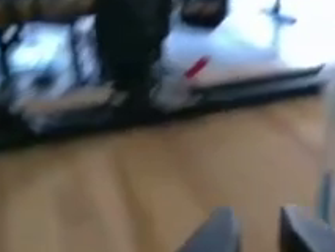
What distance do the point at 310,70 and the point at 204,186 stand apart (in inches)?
13.69

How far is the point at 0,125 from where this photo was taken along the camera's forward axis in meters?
0.649

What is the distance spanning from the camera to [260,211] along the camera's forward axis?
19.16 inches

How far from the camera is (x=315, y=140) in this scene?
0.611 m

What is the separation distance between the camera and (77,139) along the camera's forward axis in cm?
66.6

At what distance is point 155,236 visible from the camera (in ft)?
1.528

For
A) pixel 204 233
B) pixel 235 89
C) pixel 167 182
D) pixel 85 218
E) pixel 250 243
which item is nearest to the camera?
pixel 204 233

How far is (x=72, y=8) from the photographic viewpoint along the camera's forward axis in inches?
62.40

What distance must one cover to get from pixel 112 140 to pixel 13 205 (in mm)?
163

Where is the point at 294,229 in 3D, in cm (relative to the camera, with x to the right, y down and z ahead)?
(2.3, 1.9, 9.0)

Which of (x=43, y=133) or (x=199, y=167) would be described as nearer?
(x=199, y=167)

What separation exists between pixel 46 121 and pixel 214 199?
26.3cm

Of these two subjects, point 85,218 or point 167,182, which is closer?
point 85,218

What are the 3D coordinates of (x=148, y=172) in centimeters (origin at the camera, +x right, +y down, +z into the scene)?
(-1.9, 5.2, 57.4)

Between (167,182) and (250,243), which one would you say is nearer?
(250,243)

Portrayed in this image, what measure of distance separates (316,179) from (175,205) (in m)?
0.154

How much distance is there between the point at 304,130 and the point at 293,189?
146 mm

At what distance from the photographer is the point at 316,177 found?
0.535 m

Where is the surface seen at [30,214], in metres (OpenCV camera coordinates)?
(-0.133, 0.088, 0.517)

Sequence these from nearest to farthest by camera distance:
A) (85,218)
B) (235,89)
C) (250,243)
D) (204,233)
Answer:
(204,233)
(250,243)
(85,218)
(235,89)

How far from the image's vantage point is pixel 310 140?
0.612m

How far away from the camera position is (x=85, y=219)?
19.68 inches

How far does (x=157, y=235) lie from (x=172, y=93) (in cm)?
27.8
